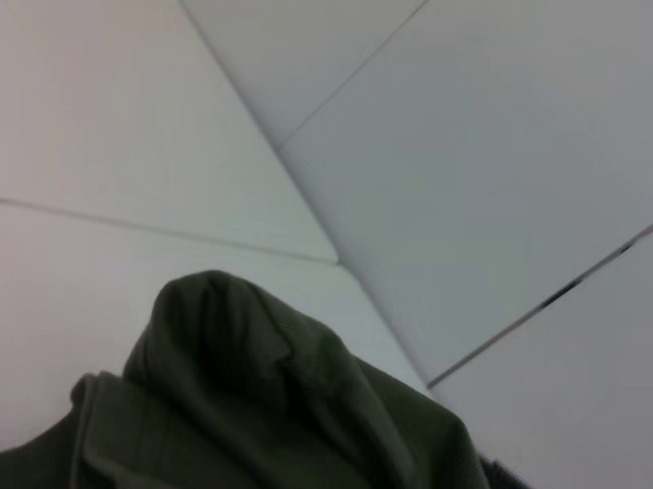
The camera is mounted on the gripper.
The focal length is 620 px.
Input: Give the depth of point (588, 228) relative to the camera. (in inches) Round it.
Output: about 27in
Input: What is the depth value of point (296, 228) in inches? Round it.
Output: about 29in
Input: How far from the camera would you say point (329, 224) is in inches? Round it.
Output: about 33in
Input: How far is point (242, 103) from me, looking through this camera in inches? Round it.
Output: about 36in
